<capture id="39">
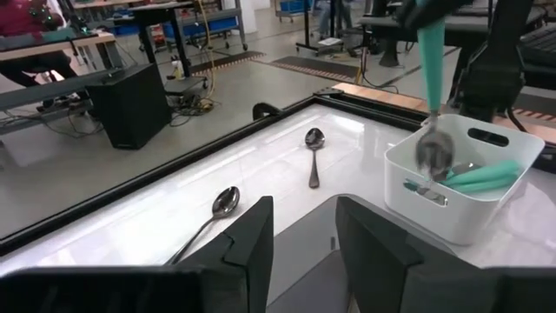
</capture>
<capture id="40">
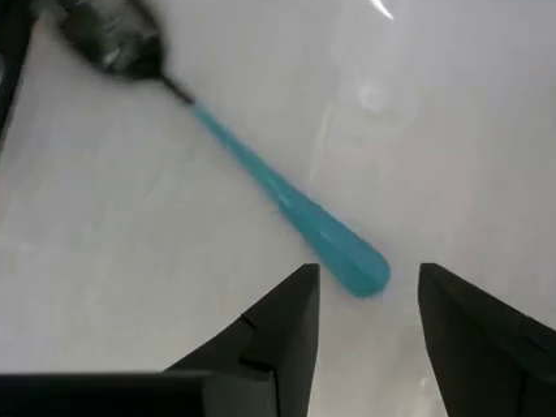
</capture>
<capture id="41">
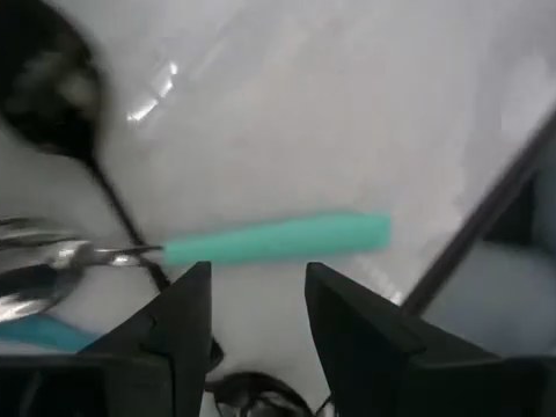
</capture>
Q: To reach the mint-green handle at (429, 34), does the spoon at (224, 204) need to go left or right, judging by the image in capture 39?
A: right
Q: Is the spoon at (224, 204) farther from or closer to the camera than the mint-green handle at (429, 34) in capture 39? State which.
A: farther
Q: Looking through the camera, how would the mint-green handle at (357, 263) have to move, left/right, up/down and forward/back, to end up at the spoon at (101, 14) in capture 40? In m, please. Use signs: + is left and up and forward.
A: 0.095, 0.092, 0.003
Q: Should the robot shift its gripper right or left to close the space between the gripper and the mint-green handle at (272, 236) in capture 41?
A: right
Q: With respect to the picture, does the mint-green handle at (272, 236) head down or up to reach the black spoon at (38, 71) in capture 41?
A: up
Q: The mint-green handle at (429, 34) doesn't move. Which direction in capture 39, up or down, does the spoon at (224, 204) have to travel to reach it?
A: up
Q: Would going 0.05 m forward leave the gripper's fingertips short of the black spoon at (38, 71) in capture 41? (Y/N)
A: N
